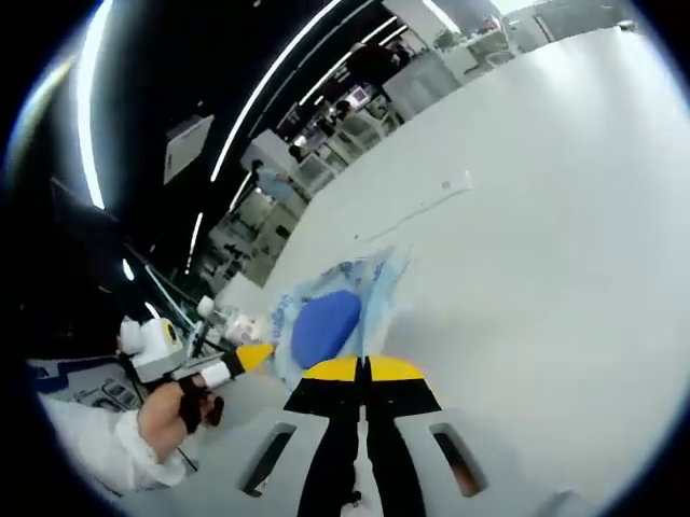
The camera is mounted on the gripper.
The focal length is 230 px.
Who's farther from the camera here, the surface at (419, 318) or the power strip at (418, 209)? The power strip at (418, 209)
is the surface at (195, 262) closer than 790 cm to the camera Yes
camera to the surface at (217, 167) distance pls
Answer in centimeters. Roughly 405.8 cm
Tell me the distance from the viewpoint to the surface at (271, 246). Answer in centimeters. Roughly 456.4 cm
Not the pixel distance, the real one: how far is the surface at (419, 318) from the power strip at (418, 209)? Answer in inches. Roughly 7.4 in
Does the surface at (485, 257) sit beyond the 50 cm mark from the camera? No
